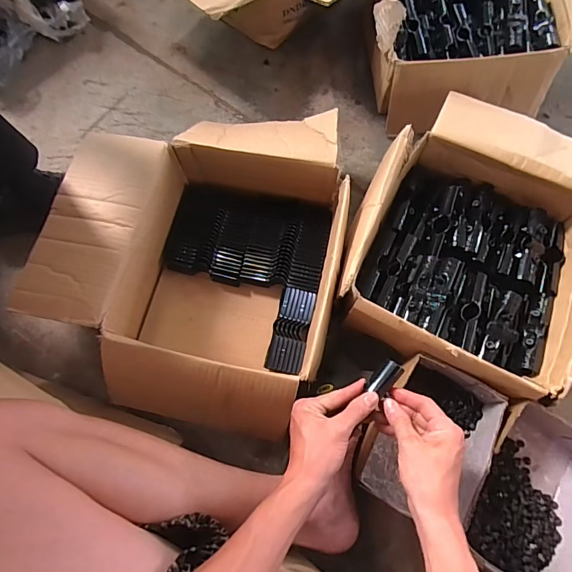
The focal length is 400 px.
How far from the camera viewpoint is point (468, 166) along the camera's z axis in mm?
644

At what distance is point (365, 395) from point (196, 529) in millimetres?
223

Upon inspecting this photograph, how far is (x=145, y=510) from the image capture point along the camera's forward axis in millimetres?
392

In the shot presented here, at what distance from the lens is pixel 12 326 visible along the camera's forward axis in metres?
0.68

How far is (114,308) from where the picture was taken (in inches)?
21.63

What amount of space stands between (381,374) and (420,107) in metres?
0.51

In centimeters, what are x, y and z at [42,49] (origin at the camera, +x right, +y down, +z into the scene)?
(-53.3, -52.0, 85.2)

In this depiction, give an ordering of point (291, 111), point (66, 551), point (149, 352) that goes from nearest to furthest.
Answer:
point (66, 551) → point (149, 352) → point (291, 111)

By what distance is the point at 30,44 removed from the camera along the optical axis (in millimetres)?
839

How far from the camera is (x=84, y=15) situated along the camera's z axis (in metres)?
0.85

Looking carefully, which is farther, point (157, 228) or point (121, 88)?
point (121, 88)

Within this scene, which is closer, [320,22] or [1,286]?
[1,286]

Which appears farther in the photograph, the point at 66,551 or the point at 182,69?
the point at 182,69

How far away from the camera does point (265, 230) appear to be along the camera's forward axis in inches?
26.81

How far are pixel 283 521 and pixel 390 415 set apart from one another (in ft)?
0.54

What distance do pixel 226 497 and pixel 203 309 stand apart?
0.994 feet

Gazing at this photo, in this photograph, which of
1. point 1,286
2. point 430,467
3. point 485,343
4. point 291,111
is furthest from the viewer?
point 291,111

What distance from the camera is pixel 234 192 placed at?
2.253 feet

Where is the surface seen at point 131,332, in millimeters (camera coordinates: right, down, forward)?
(-236, 69, 615)

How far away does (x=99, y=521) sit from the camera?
1.195 feet

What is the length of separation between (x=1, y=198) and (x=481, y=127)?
0.79 meters

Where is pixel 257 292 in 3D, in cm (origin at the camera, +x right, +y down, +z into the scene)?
(-4.8, 1.0, 67.6)

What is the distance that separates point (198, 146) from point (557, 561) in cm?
76.7
